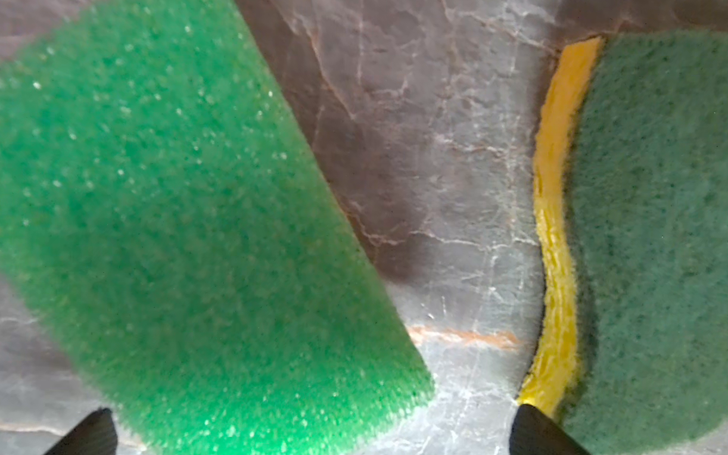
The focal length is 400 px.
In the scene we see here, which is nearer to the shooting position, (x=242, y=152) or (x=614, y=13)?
(x=242, y=152)

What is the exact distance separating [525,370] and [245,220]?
113 millimetres

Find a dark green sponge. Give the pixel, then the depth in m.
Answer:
[673, 243], 0.117 m

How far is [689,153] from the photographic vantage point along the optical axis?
0.111 meters

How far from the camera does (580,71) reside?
4.30 inches

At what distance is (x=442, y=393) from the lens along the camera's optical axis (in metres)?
0.142

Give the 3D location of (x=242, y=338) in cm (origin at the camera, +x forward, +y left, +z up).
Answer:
(9.1, 2.8, -2.4)

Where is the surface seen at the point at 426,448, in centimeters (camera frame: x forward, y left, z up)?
(14.7, -2.0, -7.0)

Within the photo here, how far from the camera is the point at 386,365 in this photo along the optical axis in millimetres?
105

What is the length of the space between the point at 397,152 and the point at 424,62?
2.3 centimetres

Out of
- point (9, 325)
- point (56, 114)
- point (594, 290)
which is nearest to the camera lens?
point (56, 114)

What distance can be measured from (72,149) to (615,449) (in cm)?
16.5

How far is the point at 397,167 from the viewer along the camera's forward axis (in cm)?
11.4

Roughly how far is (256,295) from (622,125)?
0.316 ft

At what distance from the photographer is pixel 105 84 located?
0.072m

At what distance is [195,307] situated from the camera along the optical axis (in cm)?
8.6

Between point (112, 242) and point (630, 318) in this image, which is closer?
point (112, 242)

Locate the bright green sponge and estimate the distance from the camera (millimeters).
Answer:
[154, 229], 80 millimeters

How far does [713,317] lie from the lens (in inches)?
5.12
